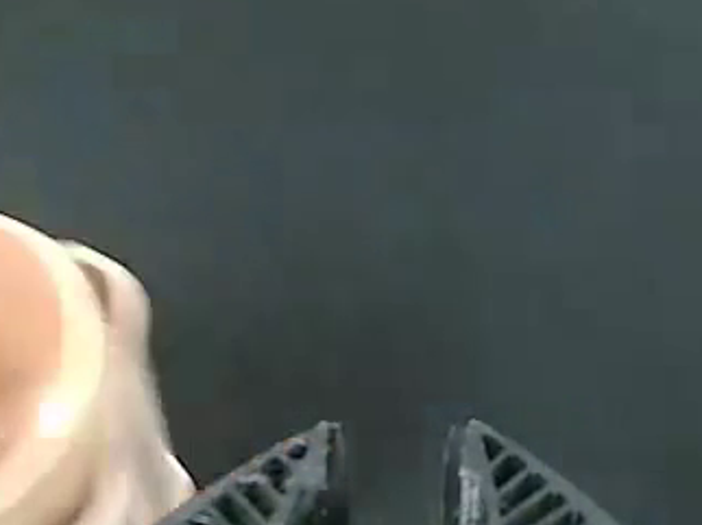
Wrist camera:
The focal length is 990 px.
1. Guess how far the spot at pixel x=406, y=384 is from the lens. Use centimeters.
37.0 cm
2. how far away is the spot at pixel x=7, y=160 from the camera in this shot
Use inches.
15.8 in
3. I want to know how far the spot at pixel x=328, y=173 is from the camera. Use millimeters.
407 mm
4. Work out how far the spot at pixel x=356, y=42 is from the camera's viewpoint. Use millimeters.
436 mm
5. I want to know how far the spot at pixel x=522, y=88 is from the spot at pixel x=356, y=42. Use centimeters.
7.5 cm
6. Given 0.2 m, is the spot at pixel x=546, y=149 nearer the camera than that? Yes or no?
no
